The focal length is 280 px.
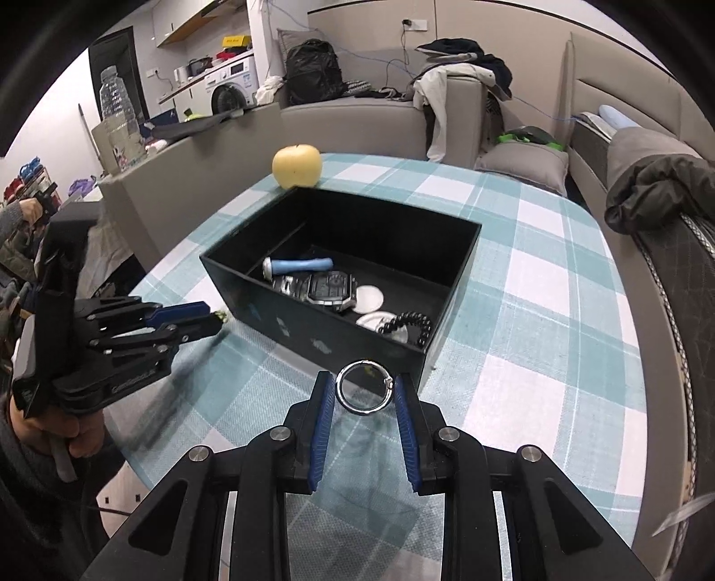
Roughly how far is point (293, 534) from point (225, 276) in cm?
17.2

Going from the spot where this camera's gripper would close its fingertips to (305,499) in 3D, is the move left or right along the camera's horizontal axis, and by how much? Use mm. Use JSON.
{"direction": "left", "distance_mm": 38}

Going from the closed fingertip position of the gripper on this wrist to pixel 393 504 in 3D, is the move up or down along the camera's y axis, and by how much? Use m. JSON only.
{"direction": "down", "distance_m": 0.077}

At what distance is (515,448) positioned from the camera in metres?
0.14

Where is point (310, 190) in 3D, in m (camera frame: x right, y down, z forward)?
(-0.051, -0.109, 0.230)

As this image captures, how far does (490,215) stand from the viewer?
318 mm

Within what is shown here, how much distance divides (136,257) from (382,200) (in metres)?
0.86

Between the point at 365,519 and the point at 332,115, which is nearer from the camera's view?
the point at 365,519

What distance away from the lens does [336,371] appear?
18.4cm

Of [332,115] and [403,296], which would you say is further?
[332,115]

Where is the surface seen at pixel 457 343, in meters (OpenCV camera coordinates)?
(0.070, 0.025, 0.201)

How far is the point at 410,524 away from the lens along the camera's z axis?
0.12 m

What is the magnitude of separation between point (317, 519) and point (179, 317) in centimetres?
18.1

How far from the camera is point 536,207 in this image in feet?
1.11

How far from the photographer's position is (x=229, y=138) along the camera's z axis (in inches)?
15.12

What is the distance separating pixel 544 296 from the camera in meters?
0.23

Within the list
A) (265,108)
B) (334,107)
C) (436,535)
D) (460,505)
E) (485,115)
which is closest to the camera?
(460,505)

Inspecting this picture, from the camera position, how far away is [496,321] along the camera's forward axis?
0.693ft

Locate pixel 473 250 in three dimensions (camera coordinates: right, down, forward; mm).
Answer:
(71, -39, 168)

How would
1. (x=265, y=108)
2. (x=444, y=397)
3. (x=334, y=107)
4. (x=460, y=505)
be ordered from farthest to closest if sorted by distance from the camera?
(x=334, y=107), (x=265, y=108), (x=444, y=397), (x=460, y=505)

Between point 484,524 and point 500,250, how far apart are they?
0.28m

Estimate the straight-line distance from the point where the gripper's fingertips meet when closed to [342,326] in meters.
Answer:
0.03

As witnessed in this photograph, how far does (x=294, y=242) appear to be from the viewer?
261mm

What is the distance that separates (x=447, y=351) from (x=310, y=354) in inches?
3.90

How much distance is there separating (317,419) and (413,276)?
7.17 inches

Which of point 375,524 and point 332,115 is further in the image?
point 332,115

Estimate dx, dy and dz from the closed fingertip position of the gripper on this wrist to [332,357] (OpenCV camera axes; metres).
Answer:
(-0.022, -0.007, 0.041)
